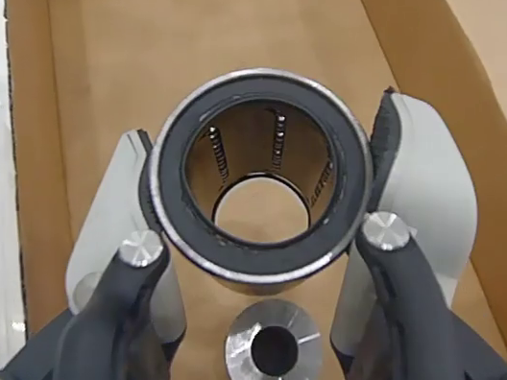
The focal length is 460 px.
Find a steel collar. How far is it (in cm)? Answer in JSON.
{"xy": [273, 354], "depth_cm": 17.2}
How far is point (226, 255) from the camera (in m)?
0.10
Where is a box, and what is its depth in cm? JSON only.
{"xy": [180, 27], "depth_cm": 28.2}
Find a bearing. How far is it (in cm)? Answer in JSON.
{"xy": [256, 259], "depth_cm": 10.0}
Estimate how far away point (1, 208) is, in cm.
14.1
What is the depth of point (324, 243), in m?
0.10
